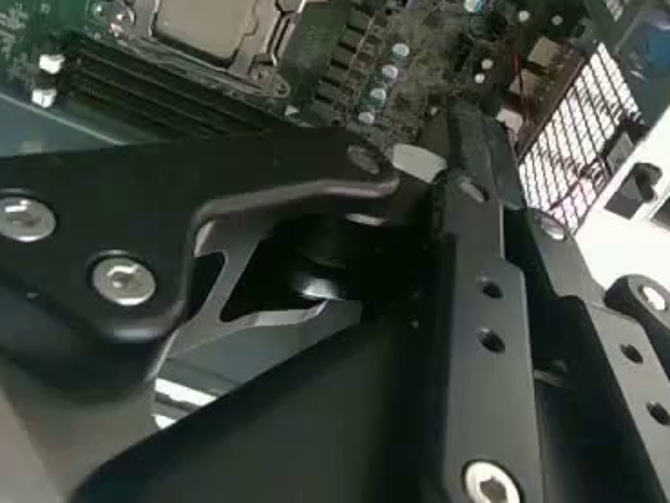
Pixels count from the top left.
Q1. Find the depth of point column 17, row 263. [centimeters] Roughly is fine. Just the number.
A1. 7

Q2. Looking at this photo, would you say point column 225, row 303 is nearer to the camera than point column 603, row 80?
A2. yes

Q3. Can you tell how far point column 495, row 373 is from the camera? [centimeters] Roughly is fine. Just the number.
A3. 8

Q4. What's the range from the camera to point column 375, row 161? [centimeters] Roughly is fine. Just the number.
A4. 12

